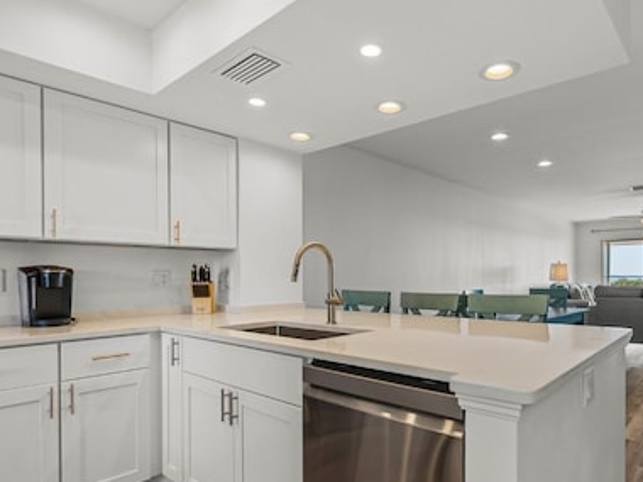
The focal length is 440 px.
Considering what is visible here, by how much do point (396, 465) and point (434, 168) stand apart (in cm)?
499

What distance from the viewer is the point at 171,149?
2990 millimetres

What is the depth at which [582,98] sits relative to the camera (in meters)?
3.38

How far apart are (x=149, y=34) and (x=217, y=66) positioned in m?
0.64

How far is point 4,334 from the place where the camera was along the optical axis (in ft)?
7.28

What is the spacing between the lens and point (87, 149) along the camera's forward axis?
2.67 m

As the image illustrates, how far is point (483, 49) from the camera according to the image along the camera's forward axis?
1.93 metres

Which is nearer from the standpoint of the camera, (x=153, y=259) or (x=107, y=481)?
(x=107, y=481)

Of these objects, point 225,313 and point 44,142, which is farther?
point 225,313

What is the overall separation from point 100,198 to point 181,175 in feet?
1.68

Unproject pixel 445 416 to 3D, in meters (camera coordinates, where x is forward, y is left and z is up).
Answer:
(1.04, -0.31, -0.44)

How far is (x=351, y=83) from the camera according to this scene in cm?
234

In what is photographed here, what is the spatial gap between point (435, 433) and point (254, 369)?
2.85 feet

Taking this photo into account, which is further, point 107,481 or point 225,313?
point 225,313

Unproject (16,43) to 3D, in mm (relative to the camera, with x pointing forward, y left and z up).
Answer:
(2225, 1298, 838)

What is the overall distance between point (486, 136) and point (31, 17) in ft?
11.8

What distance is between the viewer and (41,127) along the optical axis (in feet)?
8.28

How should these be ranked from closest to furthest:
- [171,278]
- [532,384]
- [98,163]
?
[532,384] → [98,163] → [171,278]

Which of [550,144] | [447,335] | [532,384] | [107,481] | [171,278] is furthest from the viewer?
[550,144]

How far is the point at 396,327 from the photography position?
2031 millimetres

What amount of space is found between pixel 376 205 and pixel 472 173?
169 centimetres

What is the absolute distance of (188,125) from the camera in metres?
3.07

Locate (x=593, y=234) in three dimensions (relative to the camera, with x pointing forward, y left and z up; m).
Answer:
(10.74, -7.05, 0.16)
